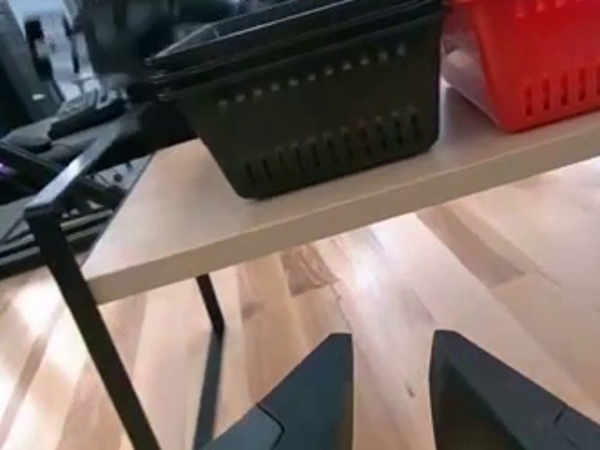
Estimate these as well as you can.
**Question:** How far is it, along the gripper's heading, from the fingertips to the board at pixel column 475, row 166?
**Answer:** 132 millimeters

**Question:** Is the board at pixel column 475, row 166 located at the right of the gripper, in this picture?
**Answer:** yes

